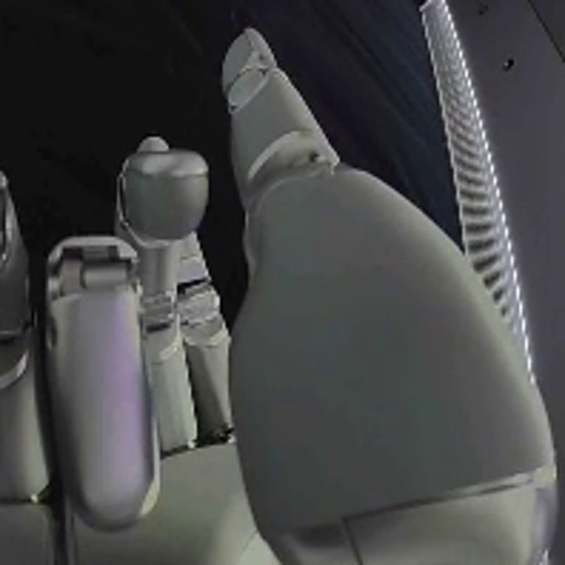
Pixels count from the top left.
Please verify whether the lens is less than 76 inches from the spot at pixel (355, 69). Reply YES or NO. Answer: YES
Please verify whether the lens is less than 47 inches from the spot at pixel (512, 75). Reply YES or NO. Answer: NO
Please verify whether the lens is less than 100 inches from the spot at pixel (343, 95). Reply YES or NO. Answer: YES
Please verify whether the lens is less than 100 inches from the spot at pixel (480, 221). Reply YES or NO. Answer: YES
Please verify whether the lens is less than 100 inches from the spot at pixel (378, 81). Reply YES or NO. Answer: YES
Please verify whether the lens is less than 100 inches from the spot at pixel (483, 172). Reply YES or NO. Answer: YES
